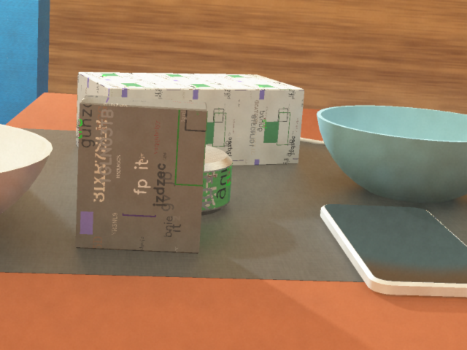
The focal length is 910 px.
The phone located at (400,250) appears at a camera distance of 20.4 in.
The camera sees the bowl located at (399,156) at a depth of 24.6 in.
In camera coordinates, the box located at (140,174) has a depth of 19.7 in.
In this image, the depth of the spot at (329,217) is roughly 22.9 in.
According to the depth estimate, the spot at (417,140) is 24.2 in from the camera.
